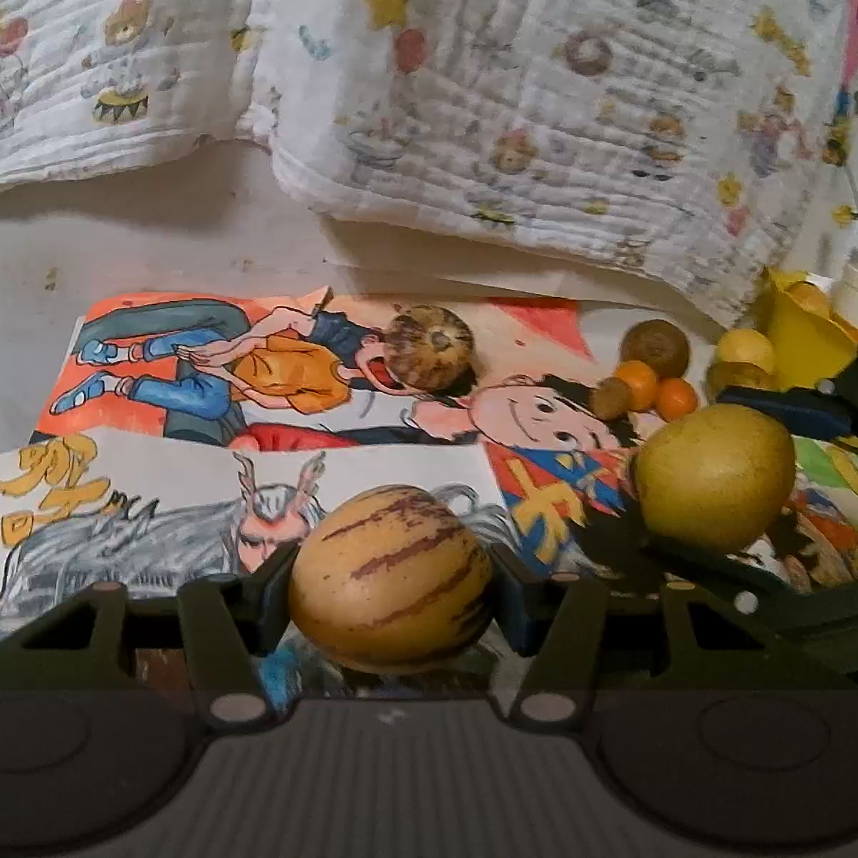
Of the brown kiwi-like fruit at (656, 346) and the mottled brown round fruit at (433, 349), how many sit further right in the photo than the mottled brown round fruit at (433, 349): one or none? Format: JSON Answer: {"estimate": "one"}
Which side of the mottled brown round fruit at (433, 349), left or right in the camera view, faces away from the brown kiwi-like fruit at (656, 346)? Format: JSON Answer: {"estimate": "left"}
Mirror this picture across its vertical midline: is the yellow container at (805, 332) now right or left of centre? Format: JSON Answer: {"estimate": "left"}
